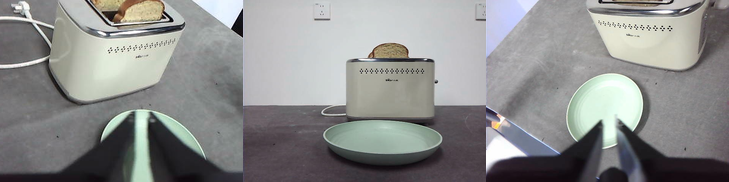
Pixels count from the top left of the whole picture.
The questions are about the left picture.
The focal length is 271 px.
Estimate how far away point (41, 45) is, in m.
0.656
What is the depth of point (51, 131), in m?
0.478
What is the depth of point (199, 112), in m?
0.643
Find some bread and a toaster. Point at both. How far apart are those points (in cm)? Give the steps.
Bread: at (139, 10), depth ≈ 48.4 cm
Toaster: at (113, 50), depth ≈ 46.7 cm
Offset in the image plane ≈ 8.5 cm
Depth offset = 48.4 − 46.7 = 1.7 cm
Distance = √(offset in the image plane² + depth offset²) = √(8.5² + 1.7²) = 8.7 cm
